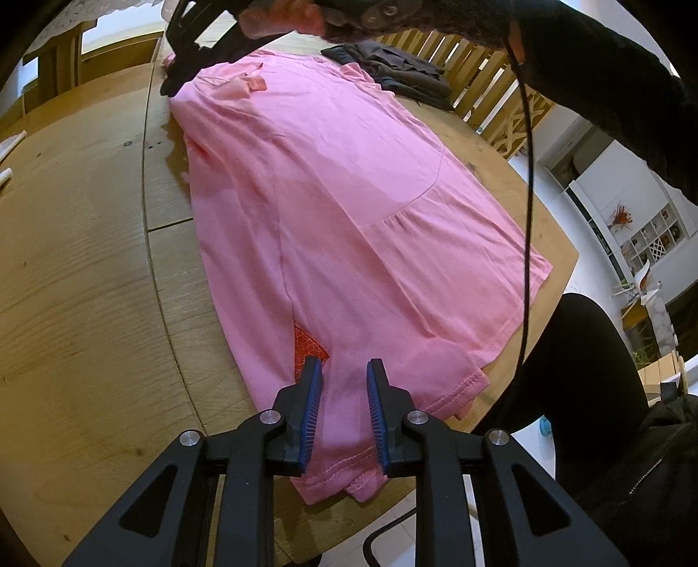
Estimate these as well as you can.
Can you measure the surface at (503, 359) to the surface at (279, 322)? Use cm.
I'd say 17.7 cm.
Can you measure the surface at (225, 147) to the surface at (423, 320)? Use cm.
I'd say 21.1 cm.
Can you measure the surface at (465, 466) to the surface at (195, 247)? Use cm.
I'd say 18.4 cm.
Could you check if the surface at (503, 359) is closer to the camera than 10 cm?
No
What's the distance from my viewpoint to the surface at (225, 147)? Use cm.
Its depth is about 18.8 cm.
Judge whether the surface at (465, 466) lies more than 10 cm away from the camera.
No
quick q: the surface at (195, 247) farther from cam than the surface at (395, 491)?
Yes
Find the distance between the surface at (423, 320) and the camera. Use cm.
About 17.5 cm from the camera.
